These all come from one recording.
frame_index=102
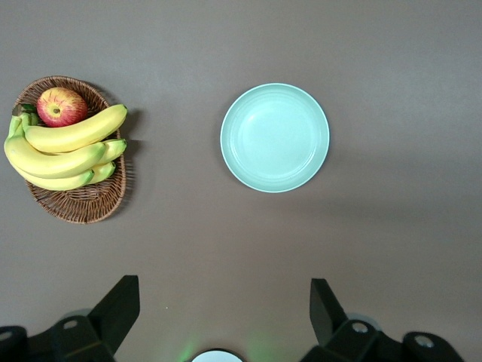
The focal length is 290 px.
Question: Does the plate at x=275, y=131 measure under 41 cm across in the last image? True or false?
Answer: True.

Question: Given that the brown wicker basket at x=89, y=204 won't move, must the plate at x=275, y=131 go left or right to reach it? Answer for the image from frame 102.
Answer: Left.

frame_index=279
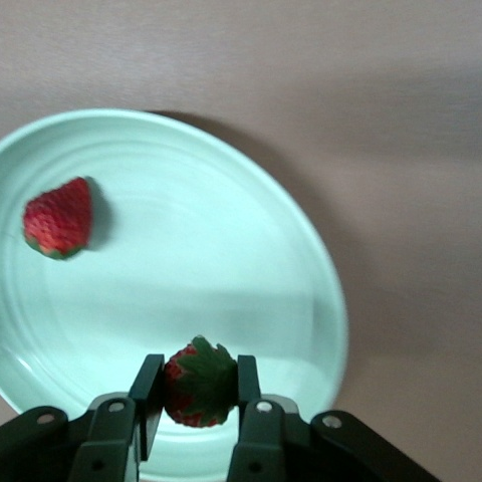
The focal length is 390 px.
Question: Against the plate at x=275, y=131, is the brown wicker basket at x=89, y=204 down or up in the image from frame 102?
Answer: Down.

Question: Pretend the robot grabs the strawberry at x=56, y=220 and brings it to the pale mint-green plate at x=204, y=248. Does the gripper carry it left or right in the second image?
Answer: Right.

